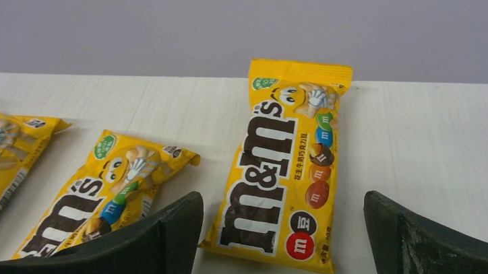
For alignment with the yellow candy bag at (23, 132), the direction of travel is left.
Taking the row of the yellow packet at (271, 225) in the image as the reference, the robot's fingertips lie above it.
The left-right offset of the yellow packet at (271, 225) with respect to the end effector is 0.5 cm to the left.
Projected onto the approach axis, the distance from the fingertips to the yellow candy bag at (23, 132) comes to 3.7 cm.
